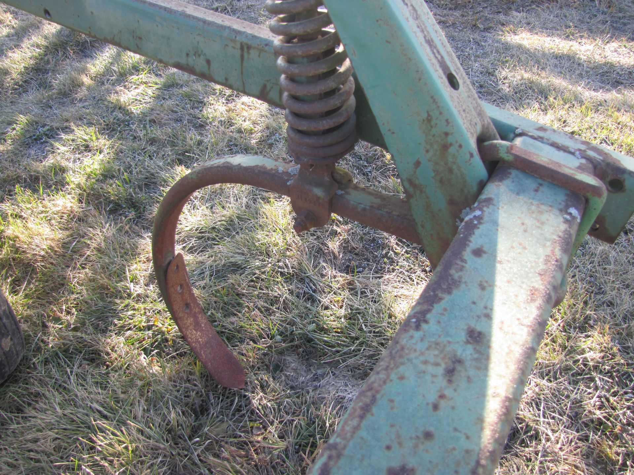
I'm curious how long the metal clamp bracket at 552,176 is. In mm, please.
140 millimeters
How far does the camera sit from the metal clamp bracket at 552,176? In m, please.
0.635 meters
